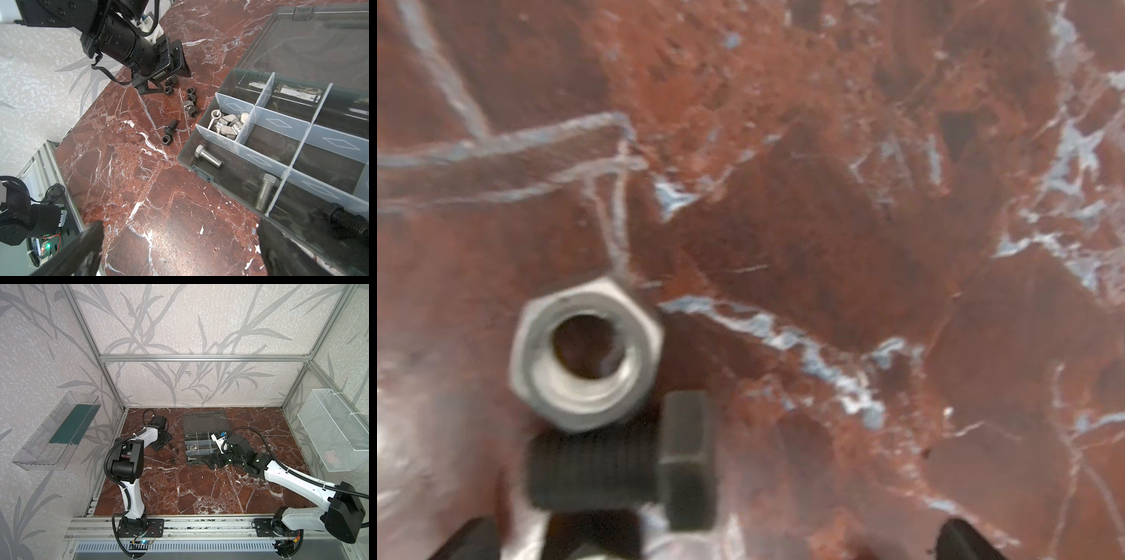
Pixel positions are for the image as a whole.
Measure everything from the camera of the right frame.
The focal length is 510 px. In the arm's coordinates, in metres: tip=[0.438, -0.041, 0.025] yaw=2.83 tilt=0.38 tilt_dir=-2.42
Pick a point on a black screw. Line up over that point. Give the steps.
Black screw: pixel (620, 474)
Going straight down, the gripper lands at: (704, 507)
Gap right in the picture ≈ -0.017 m
Gap up in the picture ≈ 0.014 m
Picture right, in the arm's axes = (cos(yaw), sin(yaw)) = (cos(2.83), sin(2.83)) = (-0.952, 0.307)
Picture up, in the arm's axes = (-sin(yaw), cos(yaw)) = (-0.307, -0.952)
Move = gap right · picture right + gap up · picture up = -0.017 · (-0.952, 0.307) + 0.014 · (-0.307, -0.952) = (0.012, -0.019) m
Goal = tip + move = (0.438, -0.041) + (0.012, -0.019) = (0.450, -0.060) m
Distance to move = √(0.012² + (-0.019)²) = 0.022 m
Lined up before moving (within 0.02 m)? 0.022 ≥ 0.02, so no
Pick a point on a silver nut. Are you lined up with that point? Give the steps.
Silver nut: pixel (585, 352)
Going straight down, the gripper lands at: (704, 507)
Gap right in the picture ≈ -0.022 m
Gap up in the picture ≈ 0.034 m
Picture right, in the arm's axes = (cos(yaw), sin(yaw)) = (cos(2.83), sin(2.83)) = (-0.952, 0.307)
Picture up, in the arm's axes = (-sin(yaw), cos(yaw)) = (-0.307, -0.952)
Move = gap right · picture right + gap up · picture up = -0.022 · (-0.952, 0.307) + 0.034 · (-0.307, -0.952) = (0.011, -0.039) m
Goal = tip + move = (0.438, -0.041) + (0.011, -0.039) = (0.449, -0.080) m
Distance to move = √(0.011² + (-0.039)²) = 0.041 m
Lined up (within 0.02 m)? 0.041 ≥ 0.02, so no
